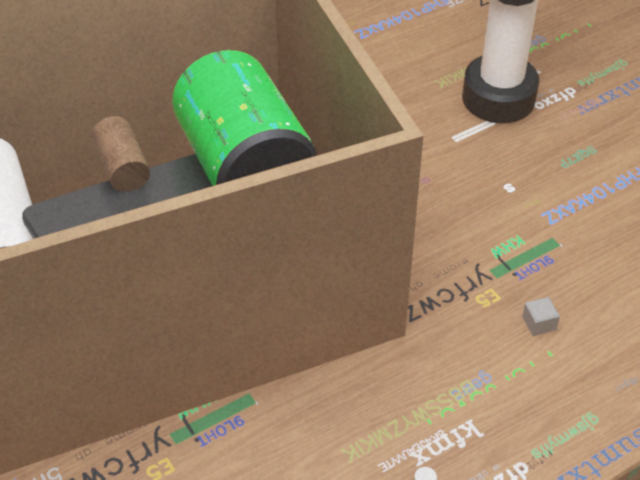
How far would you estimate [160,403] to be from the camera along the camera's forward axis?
2.747 ft

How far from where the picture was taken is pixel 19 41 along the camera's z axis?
0.867 m

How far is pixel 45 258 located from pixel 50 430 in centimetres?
17.9

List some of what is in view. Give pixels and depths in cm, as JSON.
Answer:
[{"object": "block", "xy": [540, 316], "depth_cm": 89.0}]

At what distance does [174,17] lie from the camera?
0.908 meters

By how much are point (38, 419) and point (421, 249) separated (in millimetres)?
352

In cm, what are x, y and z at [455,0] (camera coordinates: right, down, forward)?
(14.3, -25.2, 119.1)

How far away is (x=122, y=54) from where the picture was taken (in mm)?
914

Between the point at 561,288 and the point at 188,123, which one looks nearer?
the point at 188,123

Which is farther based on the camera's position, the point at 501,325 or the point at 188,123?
the point at 501,325

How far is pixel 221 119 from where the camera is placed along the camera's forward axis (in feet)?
2.522

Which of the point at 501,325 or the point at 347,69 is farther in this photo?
the point at 501,325

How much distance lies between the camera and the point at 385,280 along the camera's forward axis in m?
0.838

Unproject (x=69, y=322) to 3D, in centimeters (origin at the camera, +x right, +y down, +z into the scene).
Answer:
(-16.2, 5.3, 73.2)

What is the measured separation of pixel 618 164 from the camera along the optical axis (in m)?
1.030

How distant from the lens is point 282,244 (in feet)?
2.497

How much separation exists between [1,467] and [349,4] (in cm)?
61.2

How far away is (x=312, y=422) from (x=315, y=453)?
27 mm
